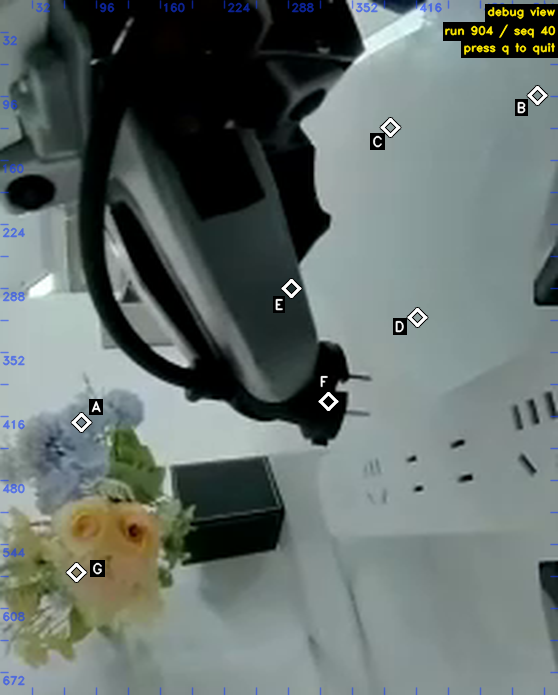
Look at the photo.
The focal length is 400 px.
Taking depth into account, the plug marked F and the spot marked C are 215 mm apart.
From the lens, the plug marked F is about 127 mm away.
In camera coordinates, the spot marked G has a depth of 263 mm.
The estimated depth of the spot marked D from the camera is 219 mm.
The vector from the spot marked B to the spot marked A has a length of 408 mm.
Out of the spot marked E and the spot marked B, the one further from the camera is the spot marked B.
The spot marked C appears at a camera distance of 254 mm.
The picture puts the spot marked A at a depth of 367 mm.
